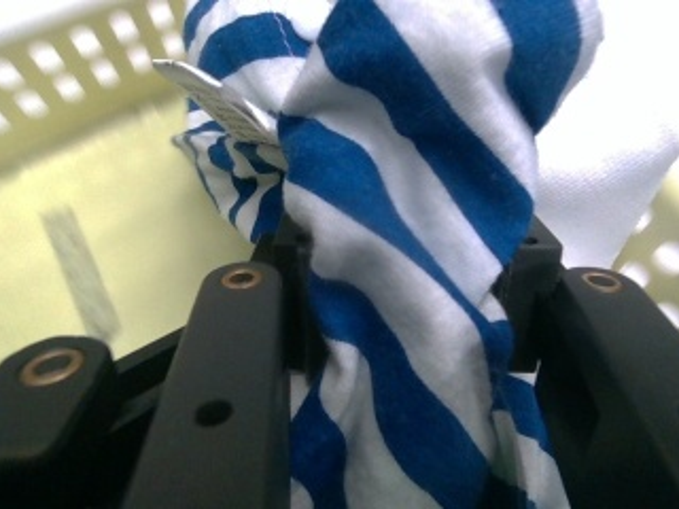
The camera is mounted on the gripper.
- Which has the larger depth value, the basket wall near 9,96 or the cloth near 414,223? Answer in a sentence.
- Looking at the basket wall near 9,96 and the cloth near 414,223, the one further back is the basket wall.
- Compute the depth of point 618,64 in camera coordinates. [mm] Tell me briefly.
- The range from the camera to point 618,64 is 244 mm.
- What's the z-distance of point 378,276 from the camera? [mm] Answer in a sentence.
- From the viewpoint of this photo, point 378,276 is 74 mm away.
- the depth at point 164,291? [mm] Tell me briefly.
- From the lens, point 164,291 is about 185 mm away.
- Estimate the camera's range to point 102,319. [mm] Tell me briefly.
- Point 102,319 is at a depth of 180 mm.
- Could you estimate how far point 525,266 is from the camera? [mm] Answer in a sentence.
- Relative to the camera, point 525,266 sits at a depth of 80 mm.
